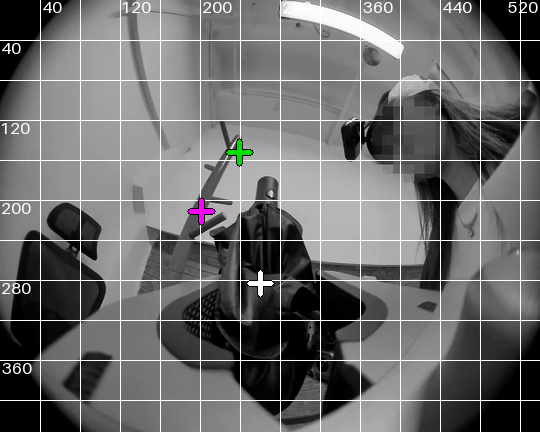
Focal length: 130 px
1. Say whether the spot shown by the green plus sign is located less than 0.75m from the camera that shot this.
No.
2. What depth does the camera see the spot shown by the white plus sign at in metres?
0.092m.
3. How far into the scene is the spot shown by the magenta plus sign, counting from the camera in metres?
0.270m.
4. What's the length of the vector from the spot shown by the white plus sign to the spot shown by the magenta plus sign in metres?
0.241m.
